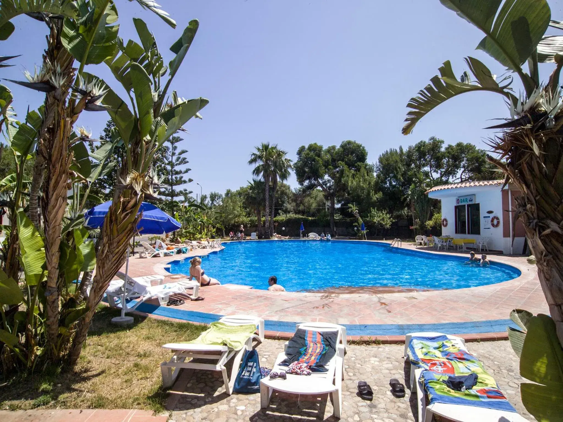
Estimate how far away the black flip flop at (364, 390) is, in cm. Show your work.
Opposite edges: (364, 381), (364, 400)
Actual size ~ 19.8 cm
Size in the image = 400 - 381 = 19 px
Focal length ~ 320 px
Depth = focal length * actual size / size in the image = 320 * 19.8 / 19 = 333.5 cm
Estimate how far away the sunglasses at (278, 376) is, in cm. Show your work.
Opposite edges: (269, 375), (286, 375)
Actual size ~ 17.2 cm
Size in the image = 286 - 269 = 17 px
Depth = focal length * actual size / size in the image = 320 * 17.2 / 17 = 323.8 cm
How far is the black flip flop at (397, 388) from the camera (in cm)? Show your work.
Opposite edges: (396, 378), (397, 397)
Actual size ~ 20.1 cm
Size in the image = sqrt((397 - 396)**2 + (397 - 378)**2) = 19 px
Depth = focal length * actual size / size in the image = 320 * 20.1 / 19 = 338.5 cm
